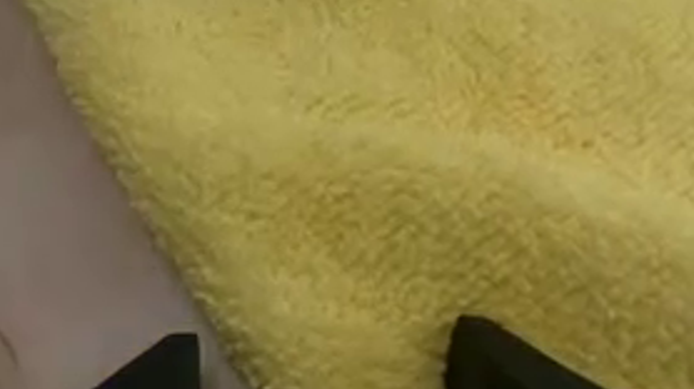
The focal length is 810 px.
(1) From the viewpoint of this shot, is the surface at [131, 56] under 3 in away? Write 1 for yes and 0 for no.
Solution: 0
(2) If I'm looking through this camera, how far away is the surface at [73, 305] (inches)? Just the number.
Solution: 4.5
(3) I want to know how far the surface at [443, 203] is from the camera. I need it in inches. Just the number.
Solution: 4.4
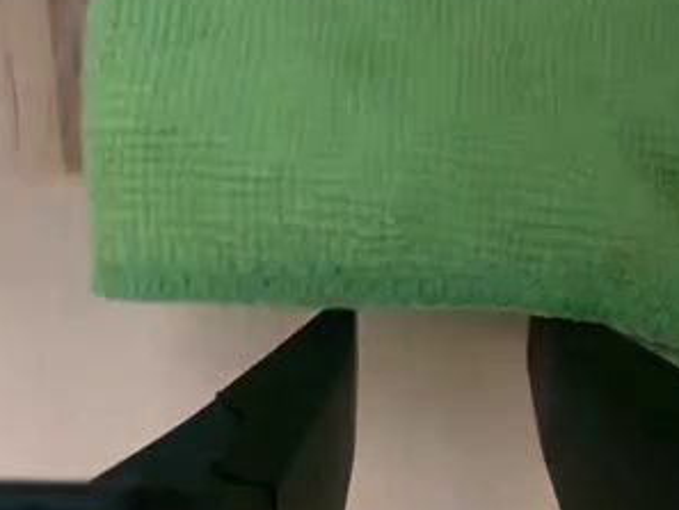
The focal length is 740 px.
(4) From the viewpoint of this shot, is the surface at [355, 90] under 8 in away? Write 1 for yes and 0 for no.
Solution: 1
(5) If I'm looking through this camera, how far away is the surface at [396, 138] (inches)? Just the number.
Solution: 4.0
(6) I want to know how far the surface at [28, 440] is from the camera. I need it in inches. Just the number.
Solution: 5.6
